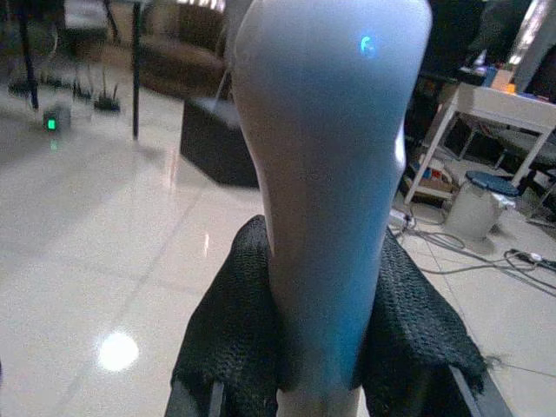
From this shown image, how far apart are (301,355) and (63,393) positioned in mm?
817

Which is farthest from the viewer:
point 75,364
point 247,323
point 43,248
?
point 43,248

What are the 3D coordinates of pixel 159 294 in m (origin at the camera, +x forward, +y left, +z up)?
(0.927, 0.320, -0.224)

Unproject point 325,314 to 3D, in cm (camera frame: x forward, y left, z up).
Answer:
(5.8, -0.7, -1.7)

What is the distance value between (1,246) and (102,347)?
17.36 inches

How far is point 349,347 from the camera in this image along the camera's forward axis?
0.063 metres

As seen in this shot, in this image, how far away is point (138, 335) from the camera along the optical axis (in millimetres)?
817

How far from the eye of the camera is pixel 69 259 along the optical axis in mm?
953

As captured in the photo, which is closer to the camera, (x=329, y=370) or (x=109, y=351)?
(x=329, y=370)

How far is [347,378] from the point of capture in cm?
6.8

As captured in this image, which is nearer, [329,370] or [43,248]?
[329,370]

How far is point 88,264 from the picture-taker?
95.5cm

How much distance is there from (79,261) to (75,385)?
362mm

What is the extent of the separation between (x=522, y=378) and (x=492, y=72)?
120.5 cm

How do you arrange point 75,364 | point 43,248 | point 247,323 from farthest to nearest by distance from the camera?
point 43,248
point 75,364
point 247,323

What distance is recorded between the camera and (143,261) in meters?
1.009

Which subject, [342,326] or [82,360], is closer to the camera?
[342,326]

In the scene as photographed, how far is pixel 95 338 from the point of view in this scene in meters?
0.786

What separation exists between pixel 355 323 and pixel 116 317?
35.94 inches

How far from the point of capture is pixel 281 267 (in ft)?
0.198

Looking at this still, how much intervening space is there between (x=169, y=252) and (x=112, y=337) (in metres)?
0.319

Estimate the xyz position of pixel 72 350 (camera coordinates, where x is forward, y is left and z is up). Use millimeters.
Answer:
(753, 447, -304)

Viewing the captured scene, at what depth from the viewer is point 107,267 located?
96.2 centimetres
